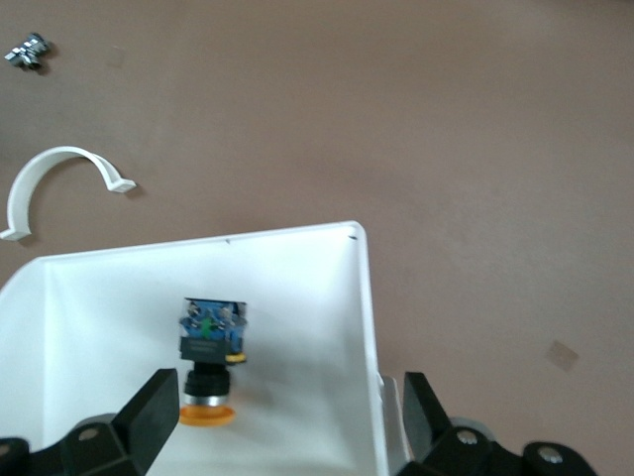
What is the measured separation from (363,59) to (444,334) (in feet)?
1.185

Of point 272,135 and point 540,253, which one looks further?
point 272,135

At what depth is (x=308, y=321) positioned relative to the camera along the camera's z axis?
268 millimetres

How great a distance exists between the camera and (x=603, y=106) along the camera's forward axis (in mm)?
448

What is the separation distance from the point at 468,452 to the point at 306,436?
7.62 inches

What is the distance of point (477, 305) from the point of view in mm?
449

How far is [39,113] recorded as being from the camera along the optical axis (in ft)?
1.856

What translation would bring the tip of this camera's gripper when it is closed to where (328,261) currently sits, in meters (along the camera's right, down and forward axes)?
(0.017, -0.045, 0.102)

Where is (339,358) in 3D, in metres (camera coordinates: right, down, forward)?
(0.013, 0.081, 0.260)

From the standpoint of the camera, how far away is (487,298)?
17.64 inches

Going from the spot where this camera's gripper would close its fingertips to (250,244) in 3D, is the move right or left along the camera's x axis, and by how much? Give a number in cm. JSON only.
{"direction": "left", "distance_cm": 4.0}

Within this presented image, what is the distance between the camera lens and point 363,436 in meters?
0.248

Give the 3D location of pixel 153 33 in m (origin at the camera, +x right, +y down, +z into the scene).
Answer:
(-0.241, -0.299, 0.550)

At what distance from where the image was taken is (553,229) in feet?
1.456

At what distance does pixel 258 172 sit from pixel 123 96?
0.776ft

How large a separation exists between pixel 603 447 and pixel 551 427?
0.179 ft

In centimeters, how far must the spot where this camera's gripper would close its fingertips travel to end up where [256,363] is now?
11.8

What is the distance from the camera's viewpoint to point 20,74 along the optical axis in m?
0.577

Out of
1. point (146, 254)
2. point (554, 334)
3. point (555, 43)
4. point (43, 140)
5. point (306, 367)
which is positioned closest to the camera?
point (306, 367)

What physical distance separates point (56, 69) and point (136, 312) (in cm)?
48.1

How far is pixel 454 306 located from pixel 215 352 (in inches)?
12.06

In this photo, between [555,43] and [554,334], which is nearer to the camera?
[554,334]

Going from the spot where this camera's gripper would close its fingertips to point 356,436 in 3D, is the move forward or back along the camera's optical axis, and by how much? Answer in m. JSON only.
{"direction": "forward", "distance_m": 0.087}

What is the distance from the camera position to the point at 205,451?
0.277 m

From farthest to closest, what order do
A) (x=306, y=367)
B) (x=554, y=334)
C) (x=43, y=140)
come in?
(x=43, y=140) > (x=554, y=334) > (x=306, y=367)

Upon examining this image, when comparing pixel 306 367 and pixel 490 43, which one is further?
pixel 490 43

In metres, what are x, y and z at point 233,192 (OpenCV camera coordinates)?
(-0.114, -0.062, 0.508)
